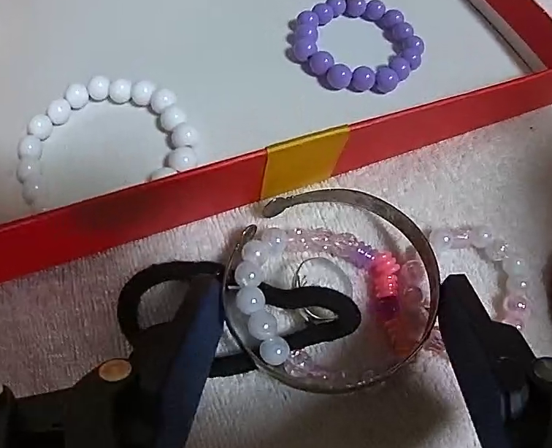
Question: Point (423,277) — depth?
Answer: 135 mm

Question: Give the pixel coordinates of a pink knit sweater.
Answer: no pink knit sweater visible

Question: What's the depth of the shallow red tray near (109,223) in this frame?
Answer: 123 mm

